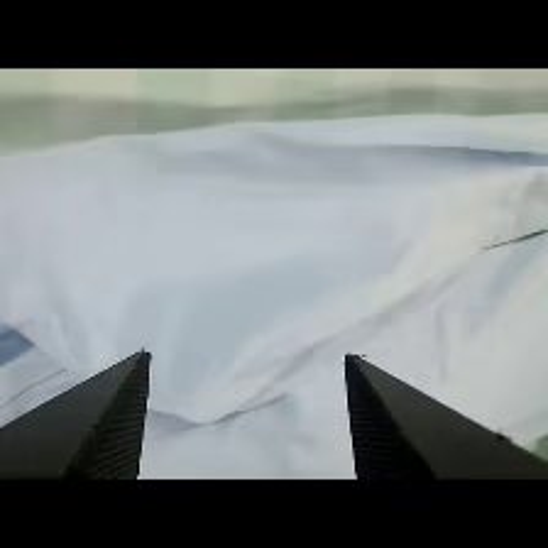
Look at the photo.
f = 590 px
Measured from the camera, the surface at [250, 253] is 32.6 cm away.
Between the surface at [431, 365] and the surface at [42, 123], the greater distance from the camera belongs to the surface at [431, 365].
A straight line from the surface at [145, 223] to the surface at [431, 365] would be 24.4 cm long.
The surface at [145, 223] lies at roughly 29.2 cm from the camera.
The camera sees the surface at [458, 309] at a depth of 42.7 cm.
